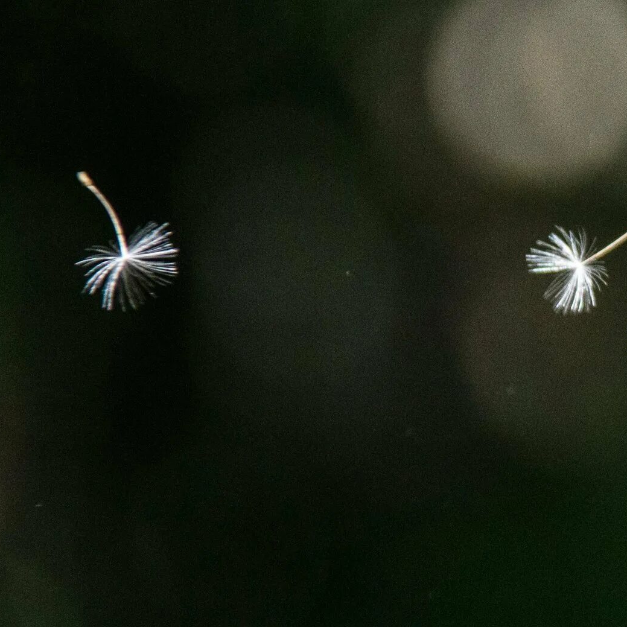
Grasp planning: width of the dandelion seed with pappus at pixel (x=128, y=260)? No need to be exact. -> About 1 cm.
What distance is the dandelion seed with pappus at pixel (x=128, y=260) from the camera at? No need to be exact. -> About 13 cm.
